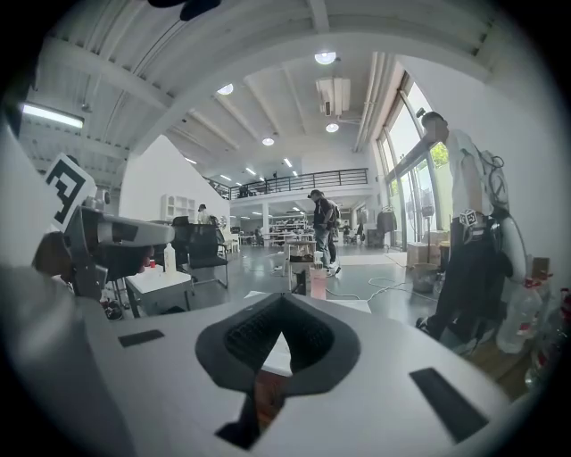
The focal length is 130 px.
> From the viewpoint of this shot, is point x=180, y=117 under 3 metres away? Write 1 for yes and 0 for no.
0
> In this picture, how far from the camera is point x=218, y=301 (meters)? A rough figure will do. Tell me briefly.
Point x=218, y=301 sits about 1.4 metres away.
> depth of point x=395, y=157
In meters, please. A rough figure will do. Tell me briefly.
It's 3.4 metres away.
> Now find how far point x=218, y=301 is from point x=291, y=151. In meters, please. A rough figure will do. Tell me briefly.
Approximately 6.7 metres.
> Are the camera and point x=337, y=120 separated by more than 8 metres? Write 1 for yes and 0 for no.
0
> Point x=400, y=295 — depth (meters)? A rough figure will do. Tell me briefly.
Roughly 1.2 metres.
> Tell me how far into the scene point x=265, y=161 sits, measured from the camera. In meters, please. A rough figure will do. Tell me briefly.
That's 6.4 metres.
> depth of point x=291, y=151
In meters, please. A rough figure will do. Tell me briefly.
Its depth is about 6.1 metres.
